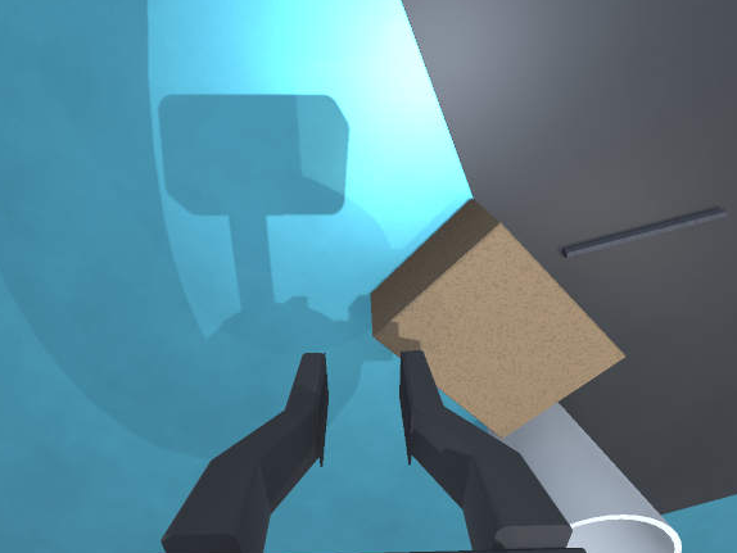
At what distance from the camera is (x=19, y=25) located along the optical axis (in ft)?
0.486

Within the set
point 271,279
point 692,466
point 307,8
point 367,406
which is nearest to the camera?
point 307,8

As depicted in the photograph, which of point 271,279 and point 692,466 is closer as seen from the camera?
point 271,279

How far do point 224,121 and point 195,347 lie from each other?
0.411 ft

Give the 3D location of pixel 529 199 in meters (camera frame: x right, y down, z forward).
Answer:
(0.077, -0.037, 0.181)

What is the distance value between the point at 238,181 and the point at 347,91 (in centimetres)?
6.4

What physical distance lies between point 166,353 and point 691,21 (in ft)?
0.963

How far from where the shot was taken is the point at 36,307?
0.201 meters

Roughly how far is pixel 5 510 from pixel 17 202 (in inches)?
9.88

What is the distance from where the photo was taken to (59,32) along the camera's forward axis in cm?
15.0

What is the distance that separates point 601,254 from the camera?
193 millimetres

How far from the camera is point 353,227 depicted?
7.32 inches

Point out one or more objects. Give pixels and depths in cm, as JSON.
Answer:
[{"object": "cup", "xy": [595, 499], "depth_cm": 16.0}, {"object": "box", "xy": [489, 322], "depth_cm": 15.9}]

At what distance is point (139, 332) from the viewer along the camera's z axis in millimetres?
209

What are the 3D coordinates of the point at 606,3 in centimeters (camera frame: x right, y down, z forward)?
(9.3, -10.7, 14.9)

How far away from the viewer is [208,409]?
0.767 ft

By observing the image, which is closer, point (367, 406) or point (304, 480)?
point (367, 406)

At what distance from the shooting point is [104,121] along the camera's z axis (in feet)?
0.536
